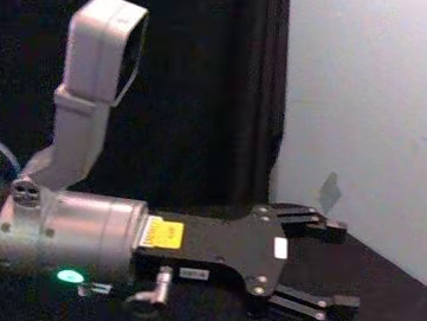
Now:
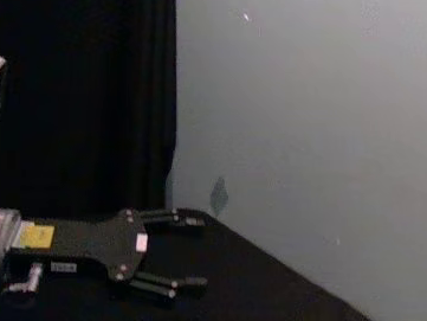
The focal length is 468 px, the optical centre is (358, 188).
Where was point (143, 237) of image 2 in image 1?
[282, 242]
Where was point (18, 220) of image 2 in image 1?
[145, 214]
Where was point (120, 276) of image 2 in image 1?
[259, 290]
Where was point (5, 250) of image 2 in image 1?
[132, 249]
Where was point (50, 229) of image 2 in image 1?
[179, 226]
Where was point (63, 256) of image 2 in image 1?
[194, 260]
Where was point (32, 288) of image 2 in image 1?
[161, 298]
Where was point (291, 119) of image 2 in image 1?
[424, 108]
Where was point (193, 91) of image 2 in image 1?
[305, 80]
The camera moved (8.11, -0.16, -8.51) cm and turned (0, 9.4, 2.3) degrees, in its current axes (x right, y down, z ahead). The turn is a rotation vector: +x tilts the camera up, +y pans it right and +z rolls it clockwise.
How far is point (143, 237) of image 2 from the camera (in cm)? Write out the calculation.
In image 1: (282, 242)
Lens distortion: small
With the camera's turn undone = (282, 242) rotated by (0, -9.4, -2.3) degrees = (203, 249)
Shift in x = 203 - 143 = 60 px
Pixels from centre = 203 - 358 = -155 px
Depth = (focal length × move right - pixels from centre × move ahead) / shift = (468 × 8.11 - (-155) × (-8.51)) / 60 = (3795.48 - 1319.05) / 60 = 2476.43 / 60 = 41.3 cm
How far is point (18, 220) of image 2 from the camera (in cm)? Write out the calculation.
In image 1: (145, 214)
Lens distortion: too large to triangulate
Estimated depth ≈ 36.9 cm
